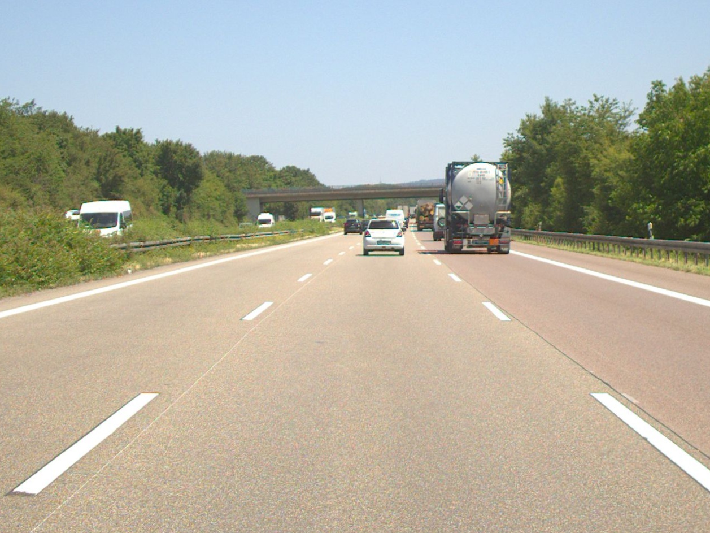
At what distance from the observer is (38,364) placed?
1983cm

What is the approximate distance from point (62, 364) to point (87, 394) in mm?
3255

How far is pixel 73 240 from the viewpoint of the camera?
146 ft

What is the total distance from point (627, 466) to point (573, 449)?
948mm

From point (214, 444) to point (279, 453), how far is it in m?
0.58

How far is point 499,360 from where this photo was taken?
66.3 feet

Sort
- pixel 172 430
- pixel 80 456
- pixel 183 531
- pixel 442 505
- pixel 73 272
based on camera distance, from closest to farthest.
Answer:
1. pixel 183 531
2. pixel 442 505
3. pixel 80 456
4. pixel 172 430
5. pixel 73 272

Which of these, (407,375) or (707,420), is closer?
(707,420)

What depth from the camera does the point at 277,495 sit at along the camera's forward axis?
1054 centimetres

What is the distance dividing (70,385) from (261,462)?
5.71m

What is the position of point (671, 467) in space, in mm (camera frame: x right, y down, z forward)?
(1927, 1216, 11791)

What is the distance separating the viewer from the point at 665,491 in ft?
35.0

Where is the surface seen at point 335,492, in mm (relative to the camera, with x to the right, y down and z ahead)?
(-106, 1238, 10726)

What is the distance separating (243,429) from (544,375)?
5276 millimetres

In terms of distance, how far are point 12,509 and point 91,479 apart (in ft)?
3.62

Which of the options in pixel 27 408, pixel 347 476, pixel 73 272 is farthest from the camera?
pixel 73 272

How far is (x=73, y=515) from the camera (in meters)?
9.83

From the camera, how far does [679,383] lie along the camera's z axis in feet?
58.3

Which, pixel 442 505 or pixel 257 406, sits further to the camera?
pixel 257 406

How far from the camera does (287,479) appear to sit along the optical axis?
11.3 meters

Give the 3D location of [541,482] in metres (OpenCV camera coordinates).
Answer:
(1.07, 1.23, 11.09)

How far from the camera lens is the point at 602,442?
1306 centimetres

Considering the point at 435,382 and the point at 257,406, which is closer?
the point at 257,406
